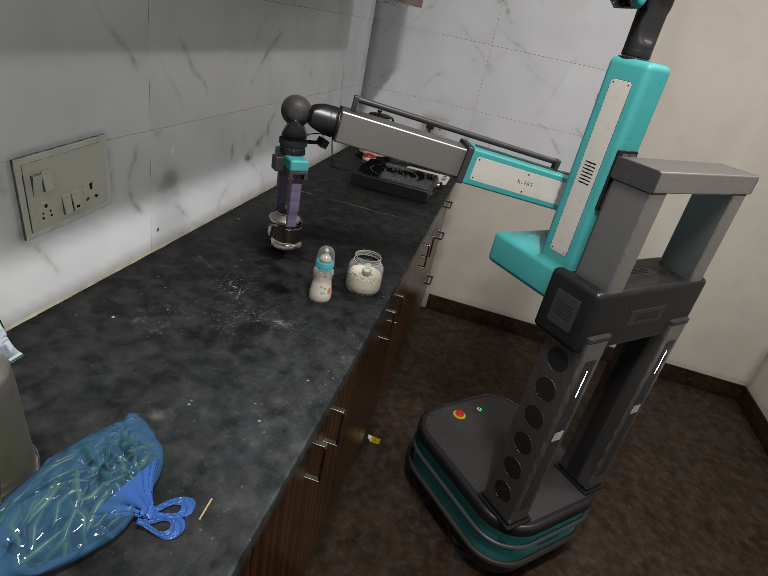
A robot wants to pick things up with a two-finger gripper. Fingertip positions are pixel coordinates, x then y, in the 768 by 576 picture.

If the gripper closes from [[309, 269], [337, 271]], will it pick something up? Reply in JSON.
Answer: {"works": true}

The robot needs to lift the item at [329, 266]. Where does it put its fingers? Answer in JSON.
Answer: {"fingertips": [[310, 268], [336, 273]]}

